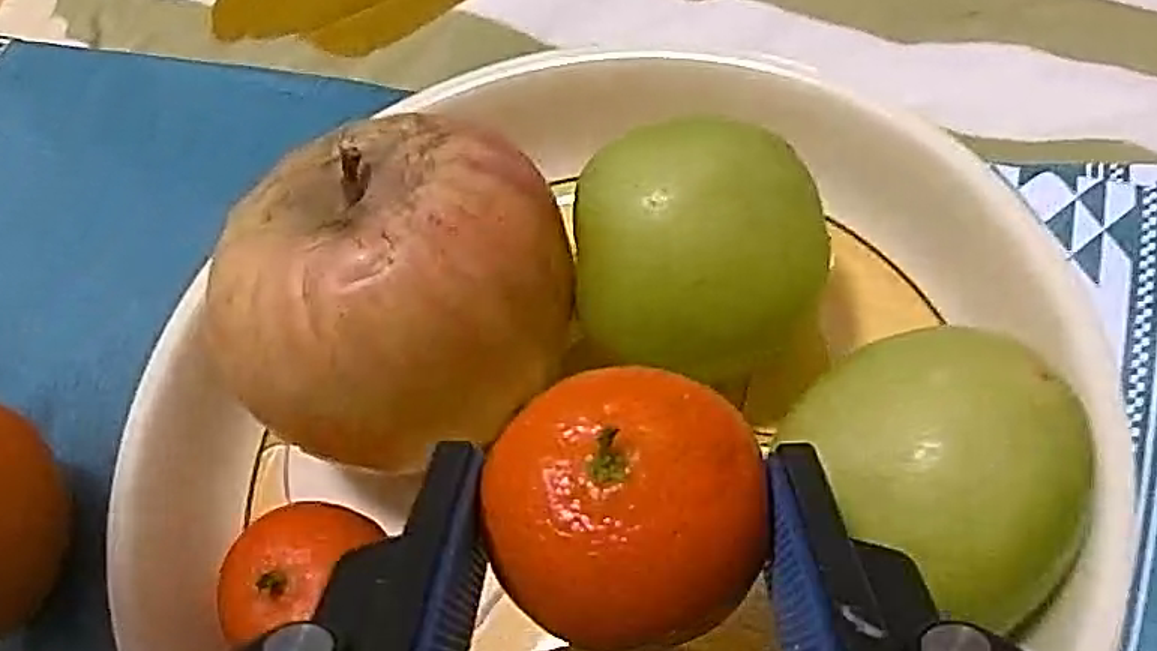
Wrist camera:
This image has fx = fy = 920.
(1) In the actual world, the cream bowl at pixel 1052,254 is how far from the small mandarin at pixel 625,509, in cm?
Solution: 10.8 cm
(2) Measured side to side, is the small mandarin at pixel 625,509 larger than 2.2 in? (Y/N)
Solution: N
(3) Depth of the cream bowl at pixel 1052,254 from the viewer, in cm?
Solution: 16.3 cm
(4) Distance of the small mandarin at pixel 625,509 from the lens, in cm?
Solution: 9.9 cm
